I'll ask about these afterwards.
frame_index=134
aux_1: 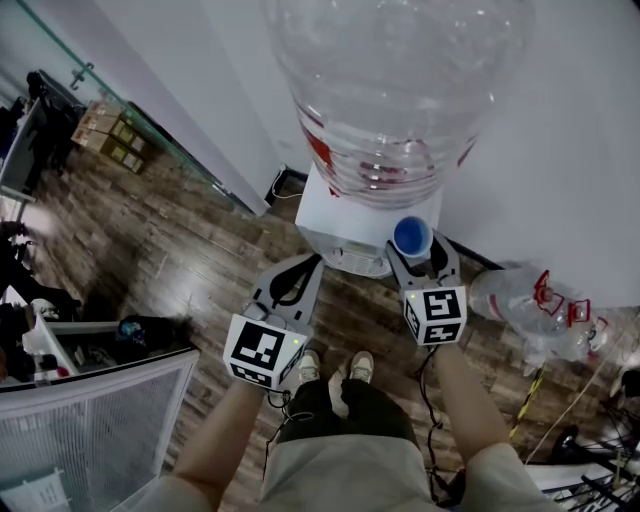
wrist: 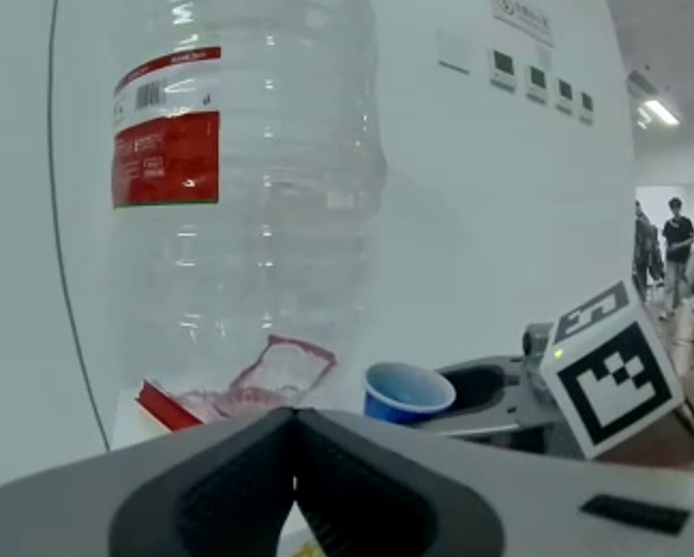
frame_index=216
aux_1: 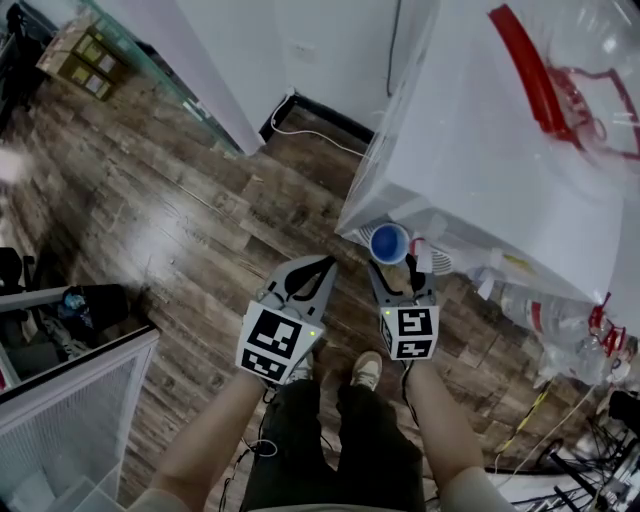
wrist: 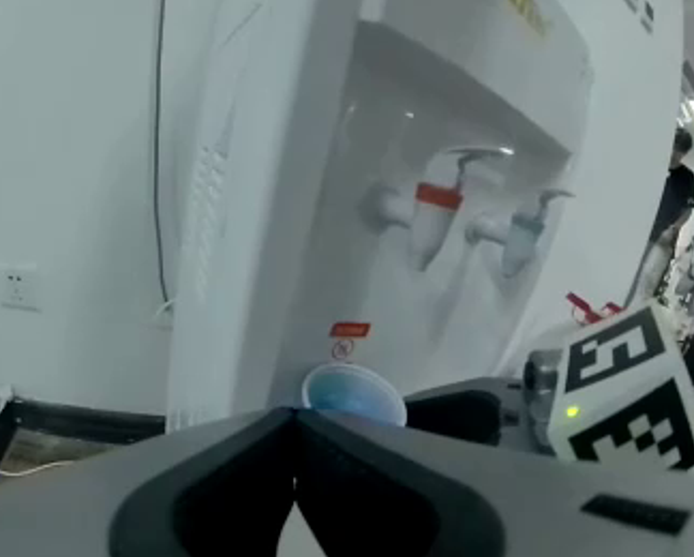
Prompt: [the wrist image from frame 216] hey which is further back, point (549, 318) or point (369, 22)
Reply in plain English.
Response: Point (549, 318).

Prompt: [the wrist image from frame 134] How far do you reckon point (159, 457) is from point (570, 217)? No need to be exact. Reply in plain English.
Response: Looks like 1067mm.

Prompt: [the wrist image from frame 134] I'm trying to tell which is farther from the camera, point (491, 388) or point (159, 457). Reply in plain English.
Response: Point (491, 388), by depth.

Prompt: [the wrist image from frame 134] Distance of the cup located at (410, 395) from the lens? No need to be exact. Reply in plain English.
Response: Depth: 271mm.

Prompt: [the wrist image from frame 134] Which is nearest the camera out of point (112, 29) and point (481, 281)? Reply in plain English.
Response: Point (112, 29) is in front.

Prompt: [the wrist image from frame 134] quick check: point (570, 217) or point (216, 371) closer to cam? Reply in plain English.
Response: Point (216, 371) is the nearer one.

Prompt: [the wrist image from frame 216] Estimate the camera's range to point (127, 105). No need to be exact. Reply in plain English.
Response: The depth is 354mm.

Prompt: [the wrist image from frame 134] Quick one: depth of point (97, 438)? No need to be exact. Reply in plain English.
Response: About 428mm.

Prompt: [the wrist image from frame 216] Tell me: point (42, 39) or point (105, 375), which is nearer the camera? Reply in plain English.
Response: Should be point (42, 39).

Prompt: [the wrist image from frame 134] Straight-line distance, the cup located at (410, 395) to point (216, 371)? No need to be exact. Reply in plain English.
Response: Estimated: 158mm.

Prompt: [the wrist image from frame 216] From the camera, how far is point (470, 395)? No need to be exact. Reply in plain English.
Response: Its depth is about 233mm.

